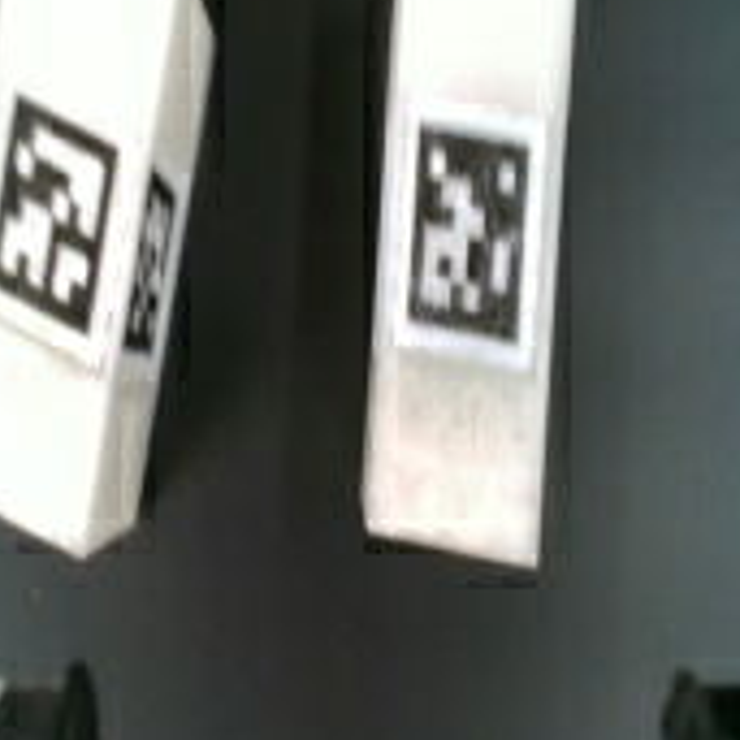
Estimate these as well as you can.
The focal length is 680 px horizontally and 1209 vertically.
1. Camera distance of point <93, 201>? (in cm) Digits only.
12.1
2. what is distance between point <93, 201> and point <620, 556>
(in cm) Digits only.
11.7
3. Which one is less deep in the scene, point <408, 84> or point <227, 452>?
point <408, 84>
4. Using depth, how far is point <408, 84> from point <227, 452>? (in cm) Digits only.
6.1
5. Tell me how far into the scene point <426, 690> sits, measured from the camera. (in cm) Digits only.
15.2
6. Looking at this photo, is point <426, 582> or point <2, 465> farther from where the picture was taken?
point <426, 582>
